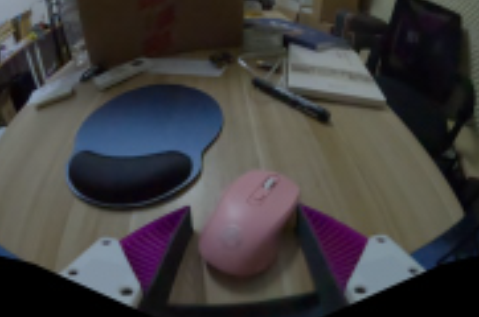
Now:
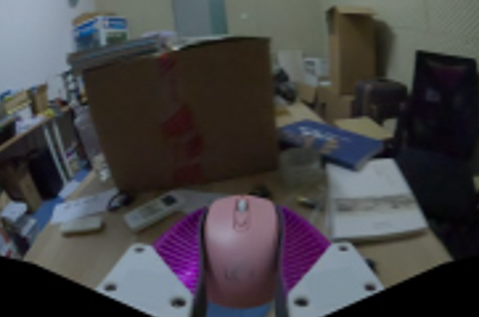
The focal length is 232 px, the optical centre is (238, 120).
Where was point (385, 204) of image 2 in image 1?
[342, 75]
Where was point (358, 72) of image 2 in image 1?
[341, 3]
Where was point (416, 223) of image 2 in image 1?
[374, 95]
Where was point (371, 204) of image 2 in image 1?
[328, 72]
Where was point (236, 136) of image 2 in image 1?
[205, 8]
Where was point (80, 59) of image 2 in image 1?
out of view
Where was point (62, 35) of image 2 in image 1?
out of view
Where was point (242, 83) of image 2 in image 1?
out of view
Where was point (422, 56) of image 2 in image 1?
out of view
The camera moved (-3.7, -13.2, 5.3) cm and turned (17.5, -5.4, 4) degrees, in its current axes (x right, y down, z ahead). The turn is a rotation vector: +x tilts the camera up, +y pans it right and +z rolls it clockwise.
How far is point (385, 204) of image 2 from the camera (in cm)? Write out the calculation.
Match in image 1: (342, 75)
Lens distortion: too large to triangulate
Depth by eye ≈ 33.6 cm
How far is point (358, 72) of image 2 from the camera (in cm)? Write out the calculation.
Match in image 1: (341, 3)
Lens distortion: too large to triangulate
Depth by eye ≈ 186.4 cm
